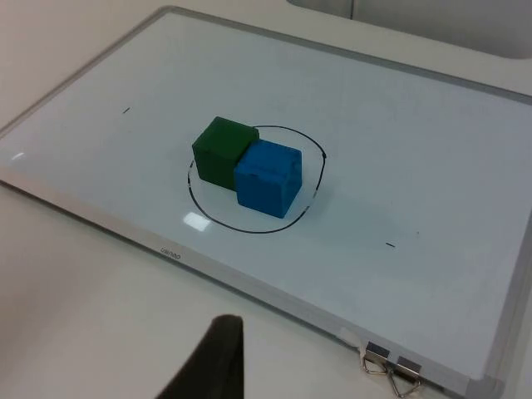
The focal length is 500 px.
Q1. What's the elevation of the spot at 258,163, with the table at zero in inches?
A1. 2.1in

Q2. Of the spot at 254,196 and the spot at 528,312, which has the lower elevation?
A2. the spot at 528,312

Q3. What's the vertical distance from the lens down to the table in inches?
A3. 15.0in

